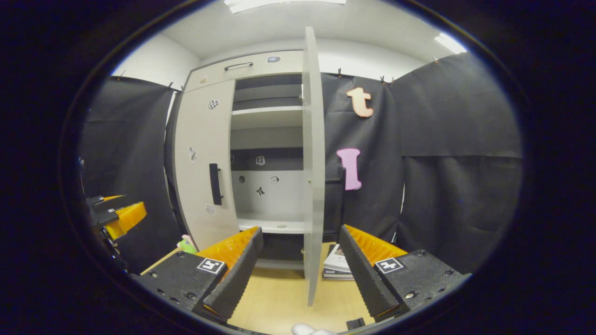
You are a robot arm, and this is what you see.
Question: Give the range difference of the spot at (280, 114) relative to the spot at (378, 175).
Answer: -482 mm

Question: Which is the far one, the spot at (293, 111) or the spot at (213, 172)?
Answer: the spot at (293, 111)

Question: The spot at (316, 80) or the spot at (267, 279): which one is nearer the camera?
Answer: the spot at (316, 80)

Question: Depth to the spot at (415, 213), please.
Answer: 821 mm

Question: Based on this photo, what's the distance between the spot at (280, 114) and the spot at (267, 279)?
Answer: 905 mm

